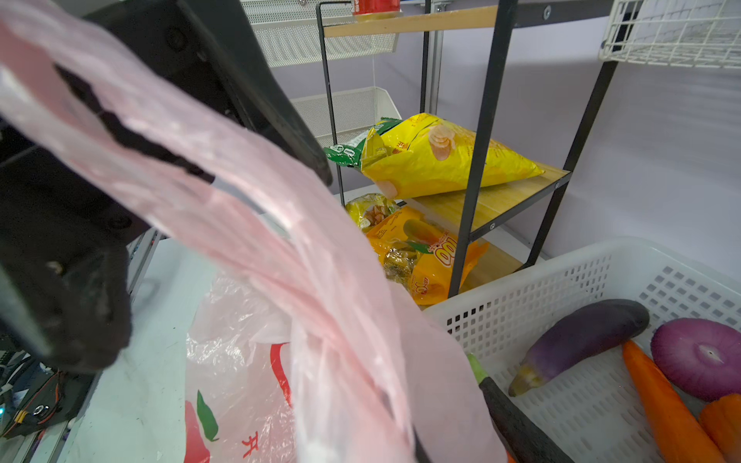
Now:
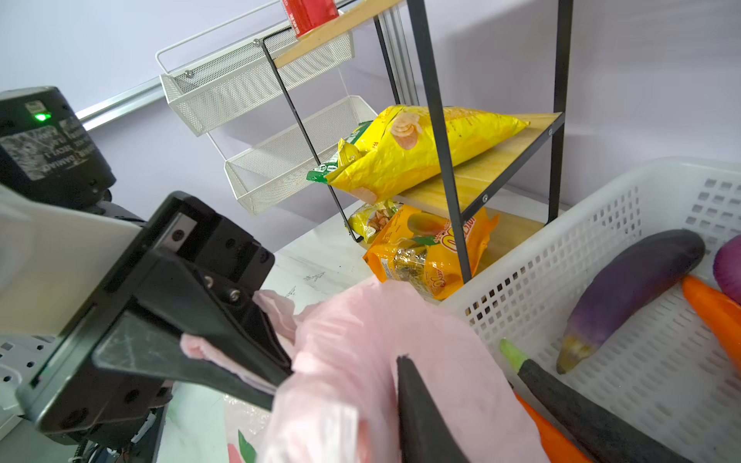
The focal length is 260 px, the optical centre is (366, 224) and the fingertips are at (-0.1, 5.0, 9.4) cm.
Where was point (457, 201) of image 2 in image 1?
[470, 222]
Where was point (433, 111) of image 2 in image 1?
[480, 135]
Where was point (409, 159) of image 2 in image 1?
[437, 169]
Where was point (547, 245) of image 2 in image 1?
[528, 283]
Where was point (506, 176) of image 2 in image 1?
[513, 212]
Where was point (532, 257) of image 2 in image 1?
[514, 290]
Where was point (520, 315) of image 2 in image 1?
[489, 337]
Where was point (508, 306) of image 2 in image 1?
[483, 327]
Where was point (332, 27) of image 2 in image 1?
[402, 23]
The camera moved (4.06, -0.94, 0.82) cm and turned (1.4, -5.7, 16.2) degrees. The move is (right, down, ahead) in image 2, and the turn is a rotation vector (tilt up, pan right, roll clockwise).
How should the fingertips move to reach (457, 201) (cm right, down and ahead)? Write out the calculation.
In image 1: (470, 222)
Lens distortion: small
Corrected for the turn = (470, 222) rotated by (-1.4, 5.7, -16.2) degrees = (497, 194)
Shift in x = 497 - 457 = 40 px
Pixels from centre = 497 - 366 = 131 px
Depth = (focal length * move right - pixels from centre * move ahead) / shift = (260 * 4.06 - 131 * 0.82) / 40 = (1055.6 - 107.42) / 40 = 948.18 / 40 = 23.7 cm
Right of the camera ≈ 8.3 cm
Down from the camera ≈ -1.9 cm
Offset = (right, down, depth) - fingertips = (8.3, -1.9, 23.7) - (-0.1, 5.0, 9.4) = (8.4, -6.9, 14.3) cm
Between the fingers? no
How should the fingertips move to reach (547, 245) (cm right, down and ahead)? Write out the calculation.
In image 1: (528, 283)
Lens distortion: small
Corrected for the turn = (528, 283) rotated by (-1.4, 5.7, -16.2) degrees = (579, 239)
Shift in x = 579 - 547 = 32 px
Pixels from centre = 579 - 366 = 213 px
Depth = (focal length * move right - pixels from centre * move ahead) / shift = (260 * 4.06 - 213 * 0.82) / 32 = (1055.6 - 174.66) / 32 = 880.94 / 32 = 27.5 cm
Right of the camera = (x - centre x) * depth / focal length = (547 - 366) * 27.5 / 260 = 19.1 cm
Down from the camera = (y - centre y) * depth / focal length = (245 - 224) * 27.5 / 260 = 2.2 cm
Offset = (right, down, depth) - fingertips = (19.1, 2.2, 27.5) - (-0.1, 5.0, 9.4) = (19.2, -2.8, 18.1) cm
Between the fingers? no
